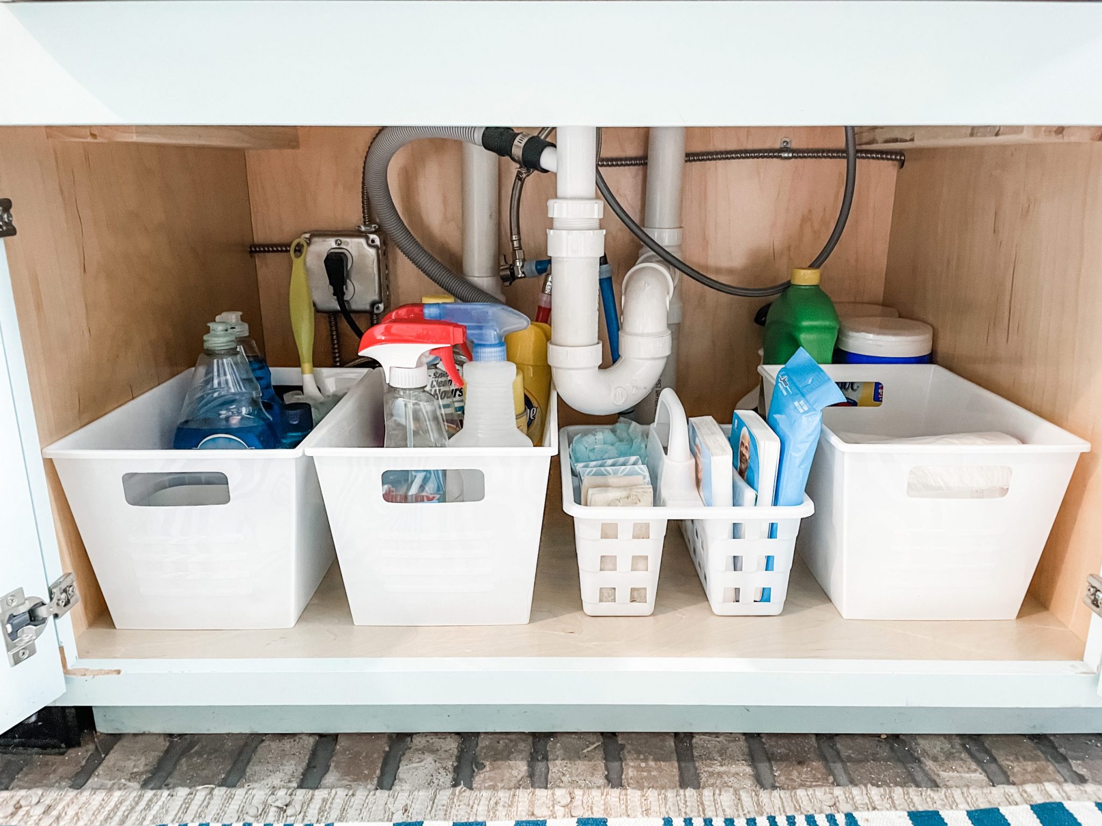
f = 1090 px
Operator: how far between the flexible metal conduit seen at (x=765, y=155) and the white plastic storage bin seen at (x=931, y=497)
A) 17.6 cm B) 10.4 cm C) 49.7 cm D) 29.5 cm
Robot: C
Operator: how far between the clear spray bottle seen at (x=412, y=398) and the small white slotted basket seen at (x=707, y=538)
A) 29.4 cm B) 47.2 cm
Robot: A
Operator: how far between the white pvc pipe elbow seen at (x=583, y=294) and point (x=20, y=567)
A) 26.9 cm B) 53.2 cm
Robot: B
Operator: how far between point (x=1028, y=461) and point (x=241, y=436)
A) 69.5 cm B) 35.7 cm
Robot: A
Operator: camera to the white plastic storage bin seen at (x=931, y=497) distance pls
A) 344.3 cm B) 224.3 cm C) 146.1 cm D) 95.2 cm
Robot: D
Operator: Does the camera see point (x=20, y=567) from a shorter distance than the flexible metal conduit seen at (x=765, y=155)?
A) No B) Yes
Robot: B
